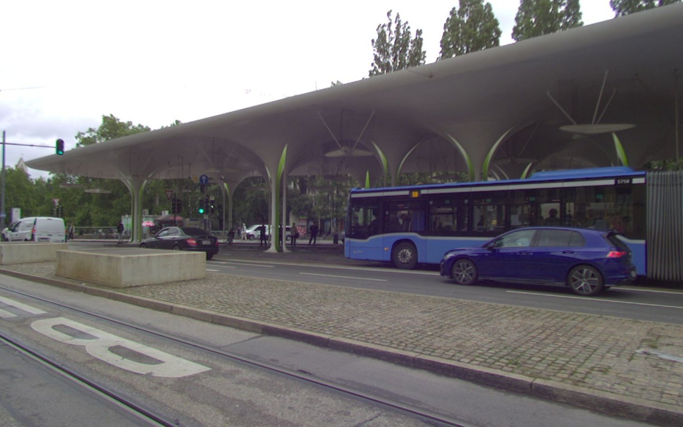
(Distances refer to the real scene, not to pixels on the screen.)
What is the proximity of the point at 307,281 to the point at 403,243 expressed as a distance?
214 inches

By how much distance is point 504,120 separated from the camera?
1973 cm

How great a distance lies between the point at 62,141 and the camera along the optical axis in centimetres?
2655

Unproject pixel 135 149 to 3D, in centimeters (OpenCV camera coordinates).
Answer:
(-1443, -436, 3228)

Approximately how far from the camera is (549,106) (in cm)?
1961

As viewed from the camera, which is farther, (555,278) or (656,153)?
(656,153)

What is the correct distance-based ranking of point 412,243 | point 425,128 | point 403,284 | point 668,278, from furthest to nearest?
point 425,128, point 412,243, point 403,284, point 668,278

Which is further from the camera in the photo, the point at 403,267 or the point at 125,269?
the point at 403,267

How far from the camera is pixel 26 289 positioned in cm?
1014

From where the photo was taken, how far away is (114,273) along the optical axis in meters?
9.68

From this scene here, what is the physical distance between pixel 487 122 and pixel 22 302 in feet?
56.9

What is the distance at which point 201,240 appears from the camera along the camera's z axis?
736 inches

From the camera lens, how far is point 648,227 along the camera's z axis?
966cm

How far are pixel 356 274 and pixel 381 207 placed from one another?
3.71 m

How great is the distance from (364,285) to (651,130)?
1875 centimetres

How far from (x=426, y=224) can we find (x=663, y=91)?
9.87 metres

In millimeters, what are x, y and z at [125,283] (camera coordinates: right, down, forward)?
(-4465, 1407, 9507)

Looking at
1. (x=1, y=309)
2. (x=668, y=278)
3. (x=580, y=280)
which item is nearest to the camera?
(x=1, y=309)

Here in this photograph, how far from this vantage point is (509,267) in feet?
35.7

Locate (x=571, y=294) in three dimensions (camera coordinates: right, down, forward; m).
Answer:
(4.76, 1.63, 9.88)

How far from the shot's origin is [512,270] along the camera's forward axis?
35.8 ft

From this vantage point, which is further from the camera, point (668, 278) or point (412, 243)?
point (412, 243)

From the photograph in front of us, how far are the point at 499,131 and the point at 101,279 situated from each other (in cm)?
1648
